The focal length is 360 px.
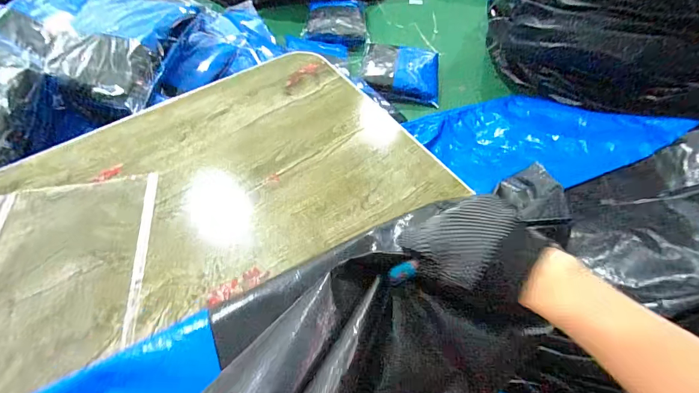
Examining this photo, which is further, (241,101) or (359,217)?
(241,101)

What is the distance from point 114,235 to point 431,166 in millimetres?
446

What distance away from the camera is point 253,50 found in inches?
36.09

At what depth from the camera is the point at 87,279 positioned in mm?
448

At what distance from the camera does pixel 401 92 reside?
4.047 feet

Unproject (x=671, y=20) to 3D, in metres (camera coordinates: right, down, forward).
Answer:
(0.862, -0.473, 0.972)

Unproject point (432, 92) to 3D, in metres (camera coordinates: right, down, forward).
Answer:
(0.290, -0.362, 1.265)

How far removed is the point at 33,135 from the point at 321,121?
570 millimetres

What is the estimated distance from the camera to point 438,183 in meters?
0.519

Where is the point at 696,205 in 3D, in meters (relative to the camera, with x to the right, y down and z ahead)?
(0.726, 0.018, 0.759)

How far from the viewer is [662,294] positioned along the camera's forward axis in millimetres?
646

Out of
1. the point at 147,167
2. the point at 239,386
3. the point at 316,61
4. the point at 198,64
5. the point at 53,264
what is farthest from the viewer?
the point at 198,64

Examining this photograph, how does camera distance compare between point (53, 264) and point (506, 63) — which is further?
point (506, 63)

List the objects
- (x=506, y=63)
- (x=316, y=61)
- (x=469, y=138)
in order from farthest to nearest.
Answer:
(x=506, y=63)
(x=469, y=138)
(x=316, y=61)

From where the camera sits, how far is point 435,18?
1624 millimetres

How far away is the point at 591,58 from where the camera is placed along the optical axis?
1.080 meters

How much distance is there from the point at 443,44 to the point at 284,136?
1.192 meters

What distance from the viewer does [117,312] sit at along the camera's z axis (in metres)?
0.423

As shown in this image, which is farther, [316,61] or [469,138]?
[469,138]

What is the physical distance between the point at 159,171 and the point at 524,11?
1124 mm

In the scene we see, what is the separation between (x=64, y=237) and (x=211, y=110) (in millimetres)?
282

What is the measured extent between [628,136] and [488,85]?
50.1cm

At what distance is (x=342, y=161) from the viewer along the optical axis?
54.7cm
